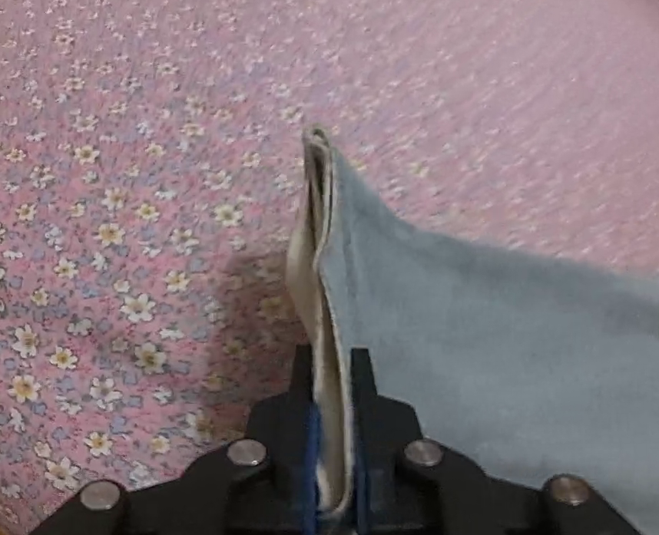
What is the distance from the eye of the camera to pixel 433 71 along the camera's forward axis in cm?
26.4

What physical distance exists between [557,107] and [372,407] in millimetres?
287

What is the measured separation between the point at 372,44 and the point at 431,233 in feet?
0.465

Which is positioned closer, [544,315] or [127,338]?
[127,338]

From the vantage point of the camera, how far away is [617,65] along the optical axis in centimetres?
41.3

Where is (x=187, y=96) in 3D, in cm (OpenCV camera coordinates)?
(-6.4, -7.7, 19.7)

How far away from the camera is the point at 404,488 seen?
3.01 inches

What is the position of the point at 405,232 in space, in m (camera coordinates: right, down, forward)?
(0.029, -0.013, 0.182)

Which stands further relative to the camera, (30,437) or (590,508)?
(30,437)

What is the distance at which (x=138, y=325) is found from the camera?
0.464 feet

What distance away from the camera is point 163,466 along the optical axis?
122mm

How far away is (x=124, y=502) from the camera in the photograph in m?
0.066

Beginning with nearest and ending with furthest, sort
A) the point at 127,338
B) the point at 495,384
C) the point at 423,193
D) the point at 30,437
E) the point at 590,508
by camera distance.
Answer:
the point at 590,508 → the point at 30,437 → the point at 127,338 → the point at 495,384 → the point at 423,193

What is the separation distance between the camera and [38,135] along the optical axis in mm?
164

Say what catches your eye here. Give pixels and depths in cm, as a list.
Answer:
- bed (76, 100): 17.9 cm

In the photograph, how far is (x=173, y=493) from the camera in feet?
0.225

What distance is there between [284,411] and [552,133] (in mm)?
261

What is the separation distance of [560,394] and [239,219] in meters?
0.146
